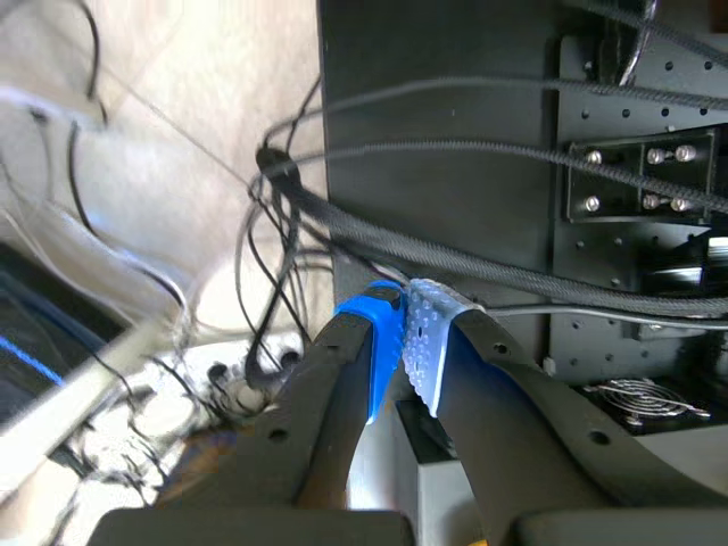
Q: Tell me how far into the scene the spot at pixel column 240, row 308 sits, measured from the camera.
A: 81.9 cm.
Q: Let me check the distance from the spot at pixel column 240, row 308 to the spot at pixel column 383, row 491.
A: 53.2 cm.
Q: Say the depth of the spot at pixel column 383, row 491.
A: 36.3 cm.
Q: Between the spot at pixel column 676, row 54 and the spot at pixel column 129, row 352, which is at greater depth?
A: The spot at pixel column 129, row 352.
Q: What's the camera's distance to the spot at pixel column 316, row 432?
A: 6.5 cm.
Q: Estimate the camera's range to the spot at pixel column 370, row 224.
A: 29.2 cm.
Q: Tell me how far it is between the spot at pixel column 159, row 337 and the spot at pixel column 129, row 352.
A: 13.8 cm.
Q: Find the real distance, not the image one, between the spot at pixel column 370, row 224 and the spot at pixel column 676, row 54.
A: 24.4 cm.
